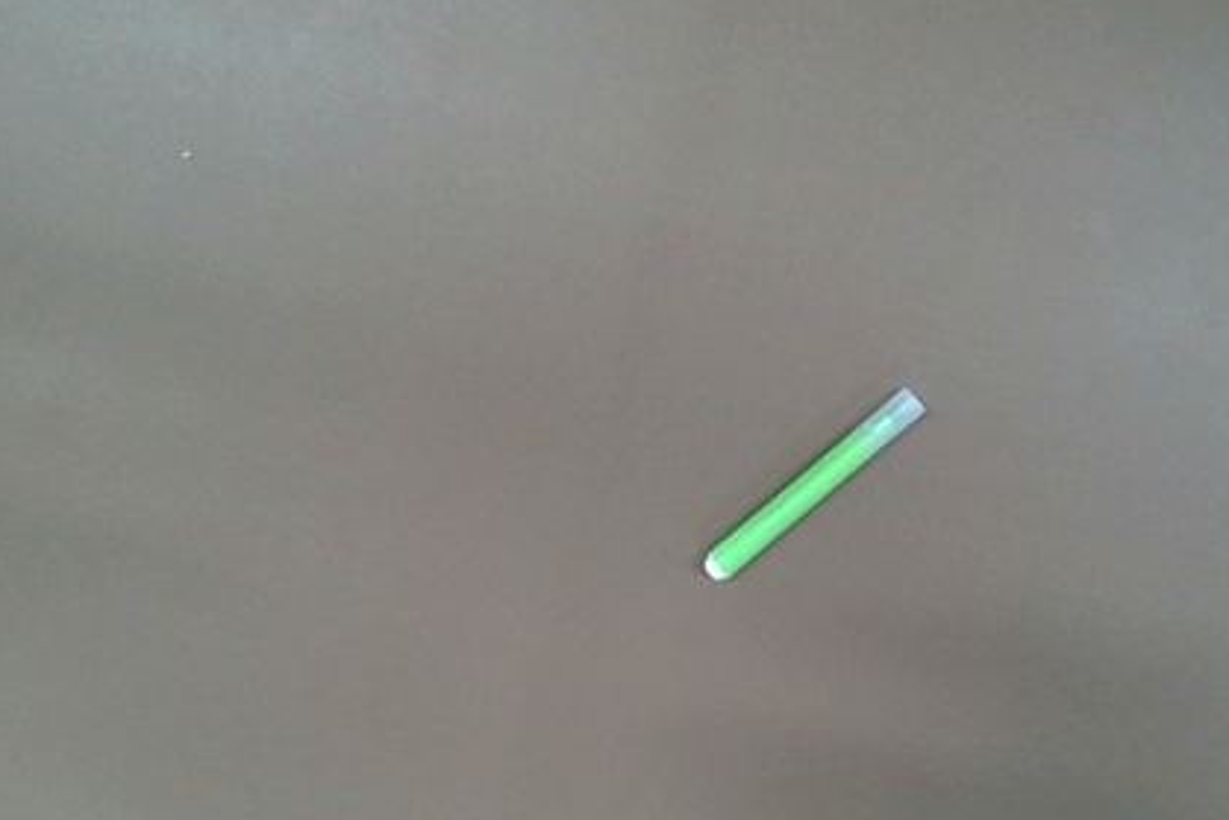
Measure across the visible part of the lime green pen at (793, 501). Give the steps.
Actual size: about 13.4 cm
Opposite edges: (709, 574), (916, 396)
Size in pixels = sqrt((916 - 709)^2 + (574 - 396)^2) = 273 px
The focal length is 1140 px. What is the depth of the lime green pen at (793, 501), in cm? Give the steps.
Distance = focal length * actual size / size in pixels = 1140 * 13.4 / 273 = 56.0 cm
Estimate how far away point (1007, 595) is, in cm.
57.8
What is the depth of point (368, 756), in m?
0.602
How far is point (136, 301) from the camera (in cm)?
55.6
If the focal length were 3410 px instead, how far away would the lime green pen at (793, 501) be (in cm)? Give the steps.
Distance = focal length * actual size / size in pixels = 3410 * 13.4 / 273 = 167.4 cm
